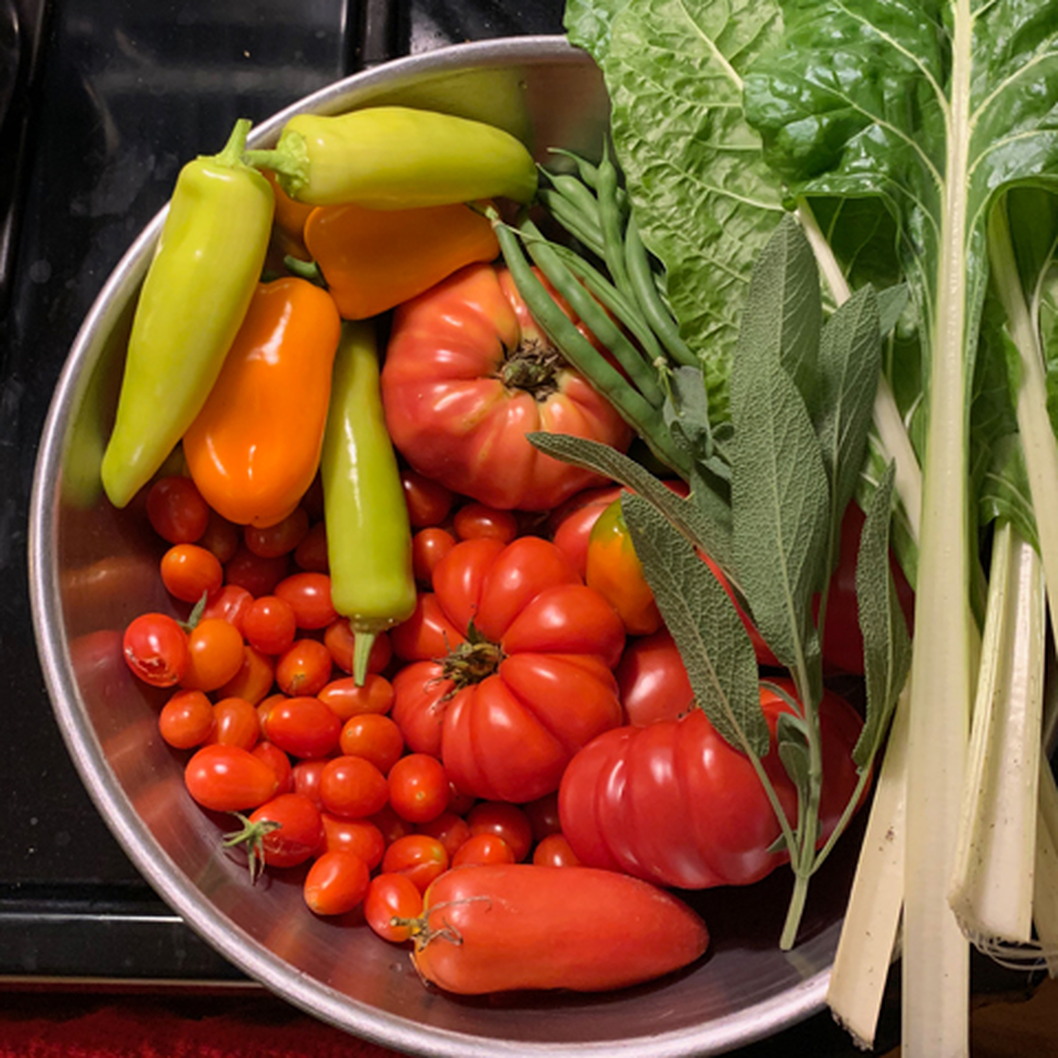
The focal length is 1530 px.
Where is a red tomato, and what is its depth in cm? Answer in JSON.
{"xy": [697, 799], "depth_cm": 50.3}
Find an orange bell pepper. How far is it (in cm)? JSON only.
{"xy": [267, 406], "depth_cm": 55.6}
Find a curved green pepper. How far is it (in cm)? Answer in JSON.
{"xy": [190, 311], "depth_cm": 53.0}
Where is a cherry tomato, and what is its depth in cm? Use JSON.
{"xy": [230, 779], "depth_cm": 53.7}
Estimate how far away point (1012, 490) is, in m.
0.499
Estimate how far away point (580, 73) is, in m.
0.575
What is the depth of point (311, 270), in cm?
58.2
